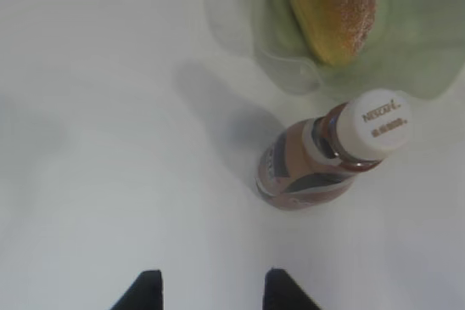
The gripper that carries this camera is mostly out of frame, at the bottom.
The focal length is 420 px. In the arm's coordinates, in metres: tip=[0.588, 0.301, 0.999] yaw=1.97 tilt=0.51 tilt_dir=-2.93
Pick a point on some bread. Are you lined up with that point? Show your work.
Bread: pixel (336, 25)
Where the gripper would land: (181, 265)
Offset right in the image ≈ 0.115 m
Offset up in the image ≈ 0.184 m
Image right, in the arm's axes = (cos(yaw), sin(yaw)) = (cos(1.97), sin(1.97)) = (-0.389, 0.921)
Image up, in the arm's axes = (-sin(yaw), cos(yaw)) = (-0.921, -0.389)
Move = offset right * image right + offset up * image up = 0.115 * (-0.389, 0.921) + 0.184 * (-0.921, -0.389) = (-0.214, 0.034) m
Goal = tip + move = (0.588, 0.301) + (-0.214, 0.034) = (0.374, 0.335) m
Distance to move = sqrt((-0.214)^2 + 0.034^2) = 0.217 m
Lined up (within 0.02 m)? 0.217 >= 0.02, so no
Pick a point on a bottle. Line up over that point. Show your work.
Bottle: pixel (313, 161)
Where the gripper would land: (181, 265)
Offset right in the image ≈ 0.072 m
Offset up in the image ≈ 0.064 m
Image right, in the arm's axes = (cos(yaw), sin(yaw)) = (cos(1.97), sin(1.97)) = (-0.389, 0.921)
Image up, in the arm's axes = (-sin(yaw), cos(yaw)) = (-0.921, -0.389)
Move = offset right * image right + offset up * image up = 0.072 * (-0.389, 0.921) + 0.064 * (-0.921, -0.389) = (-0.087, 0.041) m
Goal = tip + move = (0.588, 0.301) + (-0.087, 0.041) = (0.501, 0.342) m
Distance to move = sqrt((-0.087)^2 + 0.041^2) = 0.096 m
Lined up before the move (within 0.02 m)? 0.096 >= 0.02, so no
